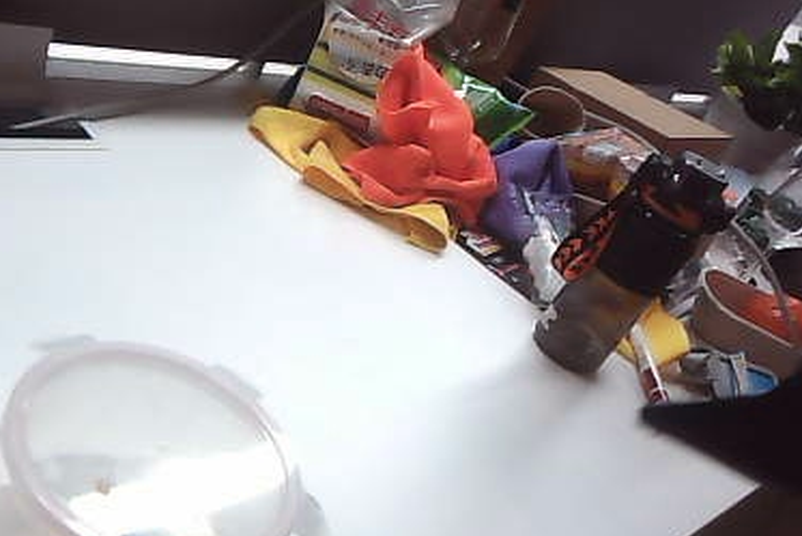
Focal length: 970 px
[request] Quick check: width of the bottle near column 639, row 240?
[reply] 3.4 inches.
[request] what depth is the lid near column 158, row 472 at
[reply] 19.3 inches.
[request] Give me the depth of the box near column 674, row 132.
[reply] 51.8 inches.
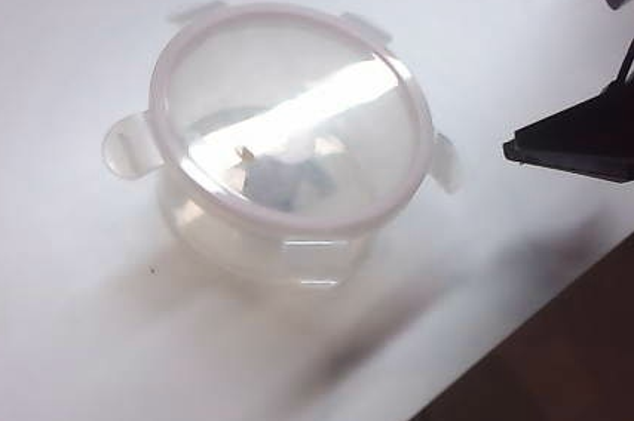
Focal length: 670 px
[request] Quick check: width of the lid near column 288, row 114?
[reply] 6.0 inches.
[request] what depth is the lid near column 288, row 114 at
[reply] 15.3 inches.
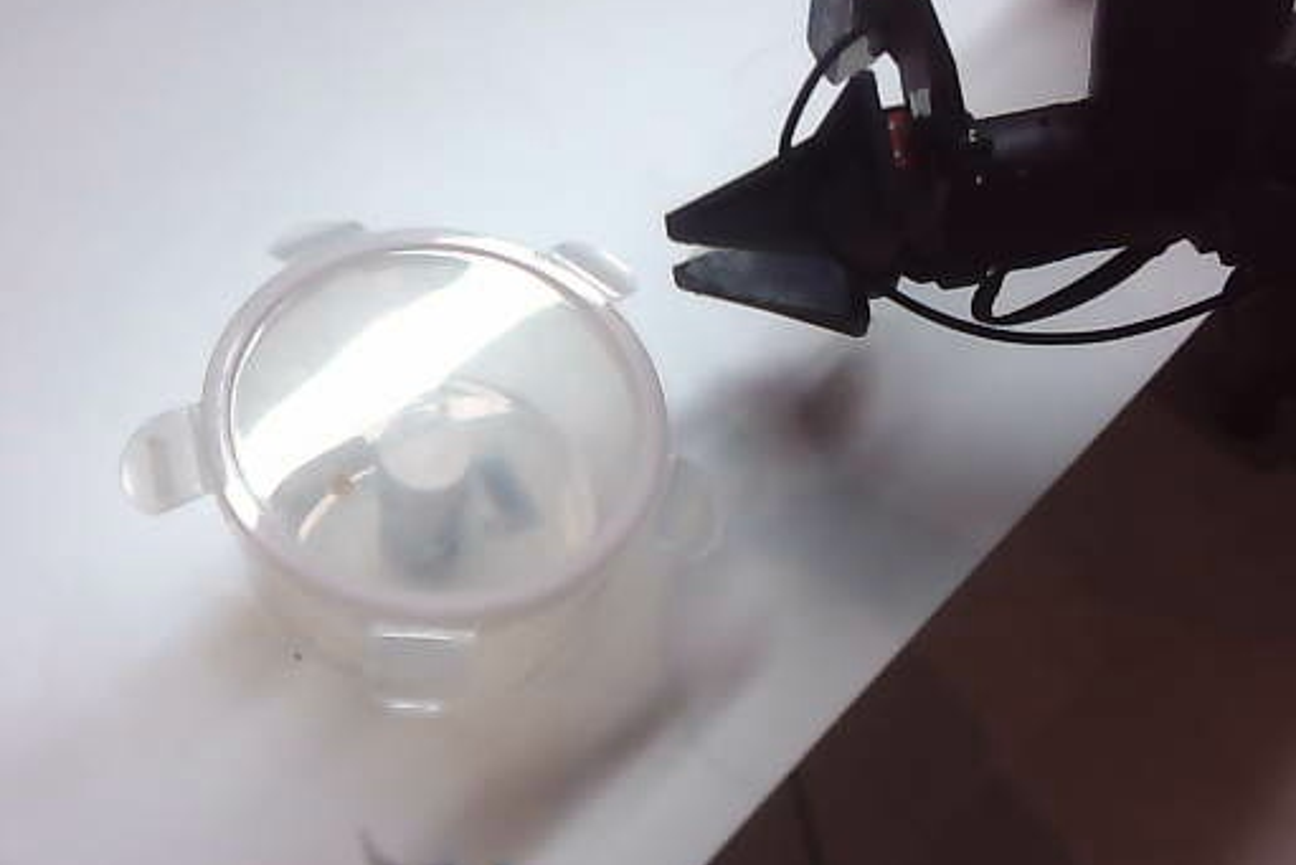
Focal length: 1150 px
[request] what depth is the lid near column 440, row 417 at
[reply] 15.8 inches.
